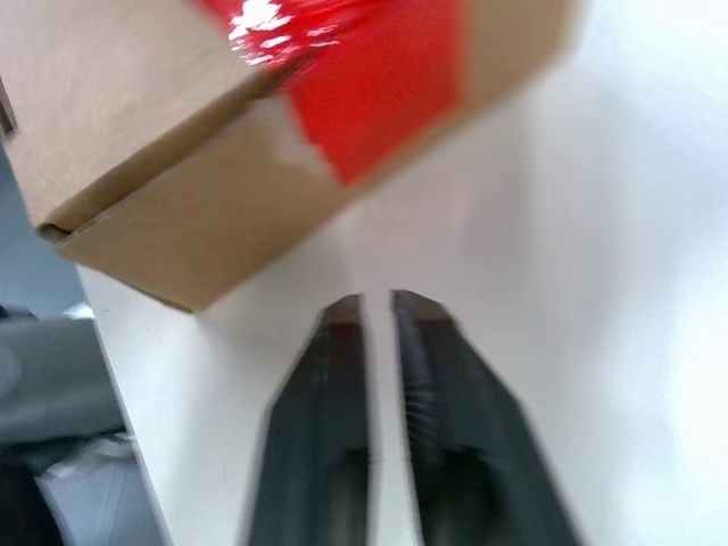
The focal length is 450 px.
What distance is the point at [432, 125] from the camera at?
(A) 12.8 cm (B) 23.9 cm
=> A
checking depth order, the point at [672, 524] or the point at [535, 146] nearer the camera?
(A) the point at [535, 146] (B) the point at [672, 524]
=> B
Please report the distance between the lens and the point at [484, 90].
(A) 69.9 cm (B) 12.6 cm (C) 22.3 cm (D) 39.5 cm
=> B
